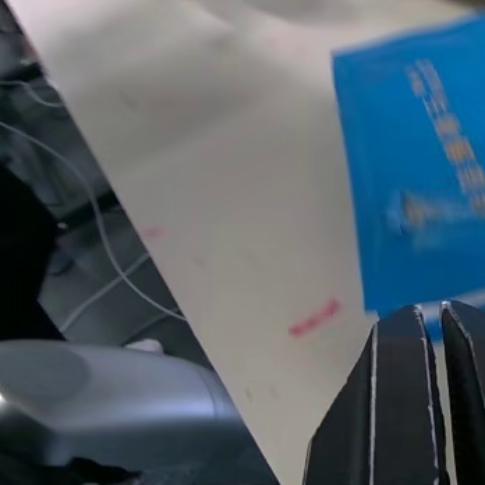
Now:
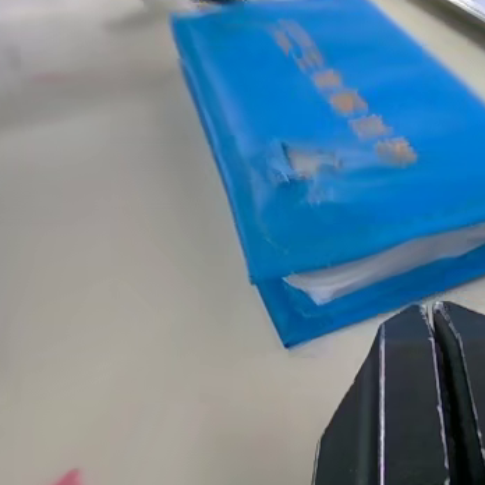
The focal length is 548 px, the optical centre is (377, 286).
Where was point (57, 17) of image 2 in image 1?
[129, 63]
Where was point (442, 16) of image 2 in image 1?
out of view
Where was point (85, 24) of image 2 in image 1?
[155, 63]
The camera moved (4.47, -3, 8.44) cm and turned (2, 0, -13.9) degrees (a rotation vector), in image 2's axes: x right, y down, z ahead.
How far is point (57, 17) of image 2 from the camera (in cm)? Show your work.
In image 1: (129, 63)
Lens distortion: too large to triangulate
Depth by eye: about 29.8 cm
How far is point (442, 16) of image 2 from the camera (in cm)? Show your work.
In image 1: out of view, so can't triangulate
Depth by eye: about 26.6 cm
